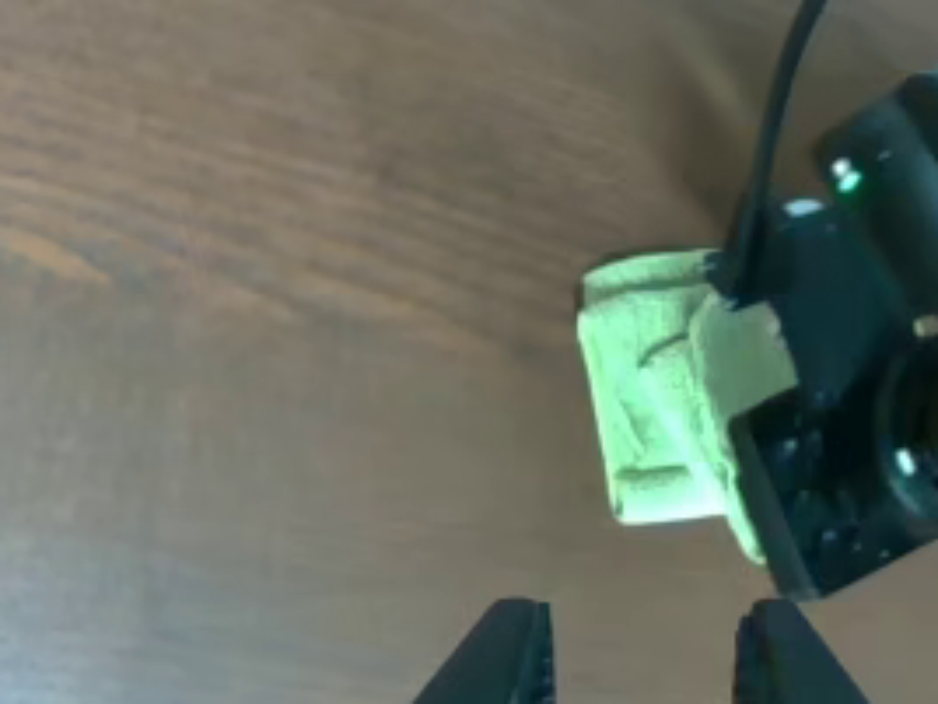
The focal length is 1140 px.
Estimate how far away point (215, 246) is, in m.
0.463
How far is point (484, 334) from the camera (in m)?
0.493
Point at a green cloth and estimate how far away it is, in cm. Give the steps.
Pixel: (684, 355)
Edges: (668, 254), (716, 512)
Size in pixels = sqrt((716 - 668)^2 + (512 - 254)^2) = 262 px
Physical size ≈ 11.9 cm
Depth = focal length * physical size / size in pixels = 1140 * 11.9 / 262 = 51.8 cm
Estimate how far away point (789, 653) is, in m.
0.081
